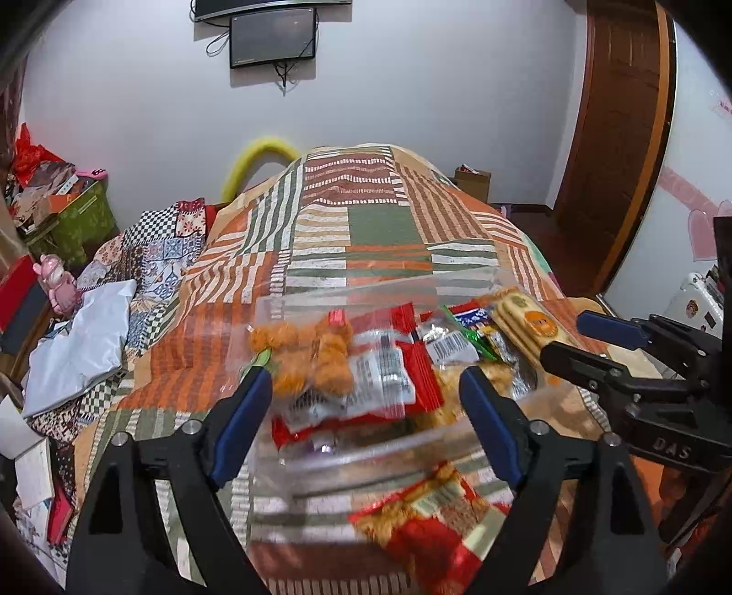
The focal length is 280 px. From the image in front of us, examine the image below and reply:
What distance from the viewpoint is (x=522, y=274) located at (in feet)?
1.374

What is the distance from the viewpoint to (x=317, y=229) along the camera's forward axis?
422 millimetres

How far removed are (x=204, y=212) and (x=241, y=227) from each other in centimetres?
42.5

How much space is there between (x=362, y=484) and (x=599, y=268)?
201.5 cm

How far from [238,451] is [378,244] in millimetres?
363

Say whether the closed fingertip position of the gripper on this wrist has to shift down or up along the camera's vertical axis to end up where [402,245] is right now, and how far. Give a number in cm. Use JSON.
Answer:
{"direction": "up", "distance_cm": 10.9}

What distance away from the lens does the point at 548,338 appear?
6.74 inches

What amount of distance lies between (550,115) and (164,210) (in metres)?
2.339

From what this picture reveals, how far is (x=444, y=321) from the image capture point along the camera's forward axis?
23.7 cm

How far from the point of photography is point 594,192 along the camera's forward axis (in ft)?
4.634

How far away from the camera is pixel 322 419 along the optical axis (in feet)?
0.497

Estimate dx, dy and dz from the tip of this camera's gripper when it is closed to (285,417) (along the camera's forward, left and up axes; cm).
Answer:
(2.3, 4.9, -3.9)

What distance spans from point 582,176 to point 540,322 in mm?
2168

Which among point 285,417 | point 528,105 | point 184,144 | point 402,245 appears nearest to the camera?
point 285,417

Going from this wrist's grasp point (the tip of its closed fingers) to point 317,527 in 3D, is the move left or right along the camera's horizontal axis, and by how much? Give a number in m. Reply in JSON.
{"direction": "left", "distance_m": 0.034}

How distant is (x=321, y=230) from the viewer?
1.382ft

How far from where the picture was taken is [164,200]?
1.187m

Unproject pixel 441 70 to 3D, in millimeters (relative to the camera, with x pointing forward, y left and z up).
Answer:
(1118, -401, 1217)

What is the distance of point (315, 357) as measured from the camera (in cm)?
14.9

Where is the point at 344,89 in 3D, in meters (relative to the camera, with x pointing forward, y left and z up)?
(1.111, 0.113, 1.018)

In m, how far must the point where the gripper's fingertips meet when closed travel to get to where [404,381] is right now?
0.037

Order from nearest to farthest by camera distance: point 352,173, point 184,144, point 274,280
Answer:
1. point 274,280
2. point 352,173
3. point 184,144

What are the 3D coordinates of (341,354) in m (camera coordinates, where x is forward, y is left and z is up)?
(0.153, 0.014, -0.033)

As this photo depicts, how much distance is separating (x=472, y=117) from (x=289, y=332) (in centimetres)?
174.4

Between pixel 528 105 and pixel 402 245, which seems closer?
pixel 402 245

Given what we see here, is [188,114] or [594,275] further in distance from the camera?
[594,275]

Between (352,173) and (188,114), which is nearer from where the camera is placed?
(352,173)
